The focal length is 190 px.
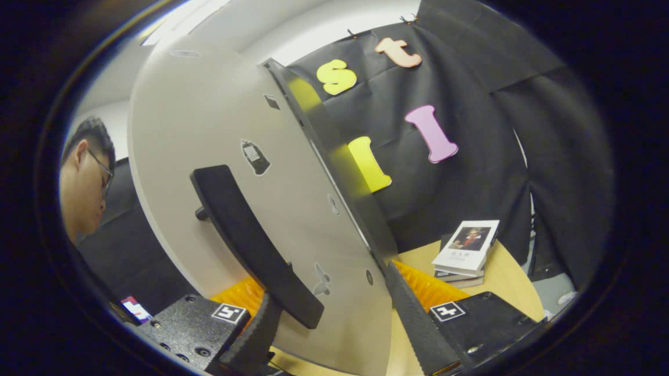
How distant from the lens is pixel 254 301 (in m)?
0.082

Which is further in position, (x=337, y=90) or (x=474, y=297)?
(x=337, y=90)

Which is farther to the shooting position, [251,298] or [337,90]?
[337,90]

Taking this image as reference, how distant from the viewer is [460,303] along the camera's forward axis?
0.200 feet

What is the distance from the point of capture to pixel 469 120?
2.280 ft

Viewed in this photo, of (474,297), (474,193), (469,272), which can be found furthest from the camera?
(474,193)

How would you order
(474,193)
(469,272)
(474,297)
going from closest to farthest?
1. (474,297)
2. (469,272)
3. (474,193)

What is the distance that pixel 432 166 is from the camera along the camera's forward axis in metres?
0.792

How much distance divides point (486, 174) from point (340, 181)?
816mm

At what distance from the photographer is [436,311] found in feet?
0.200

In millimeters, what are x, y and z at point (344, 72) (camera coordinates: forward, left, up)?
(879, -57, 758)

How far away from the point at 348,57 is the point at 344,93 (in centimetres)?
31.4

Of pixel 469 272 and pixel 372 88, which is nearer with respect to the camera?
pixel 469 272

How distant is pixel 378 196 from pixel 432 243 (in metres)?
0.366

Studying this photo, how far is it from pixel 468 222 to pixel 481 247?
6.05 inches

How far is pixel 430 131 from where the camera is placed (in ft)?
2.547

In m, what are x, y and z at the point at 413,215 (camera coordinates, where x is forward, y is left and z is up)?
(0.838, -0.389, -0.153)

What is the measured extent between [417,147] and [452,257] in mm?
591

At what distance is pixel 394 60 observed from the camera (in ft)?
2.486

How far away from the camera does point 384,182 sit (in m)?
0.867

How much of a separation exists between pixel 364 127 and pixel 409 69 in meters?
0.485

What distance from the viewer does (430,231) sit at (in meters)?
0.820

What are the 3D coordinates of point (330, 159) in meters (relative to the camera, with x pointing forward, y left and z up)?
(0.409, 0.008, 0.072)
